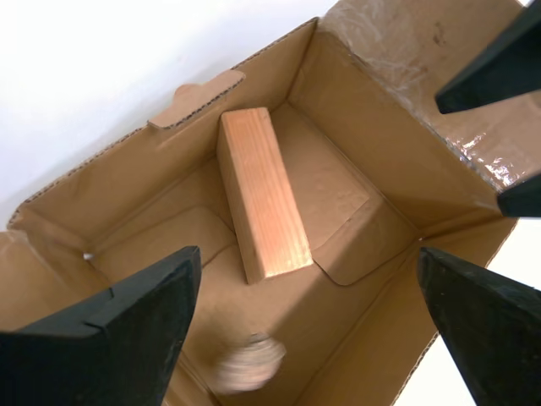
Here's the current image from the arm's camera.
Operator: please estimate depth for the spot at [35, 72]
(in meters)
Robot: 0.294 m
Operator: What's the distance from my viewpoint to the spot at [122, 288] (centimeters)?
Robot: 7.4 cm
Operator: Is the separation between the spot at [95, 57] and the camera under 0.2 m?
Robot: no
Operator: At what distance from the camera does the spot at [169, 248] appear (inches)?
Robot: 10.6 in
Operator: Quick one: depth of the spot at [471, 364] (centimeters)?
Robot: 8.0 cm
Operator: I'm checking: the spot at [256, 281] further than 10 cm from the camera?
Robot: yes
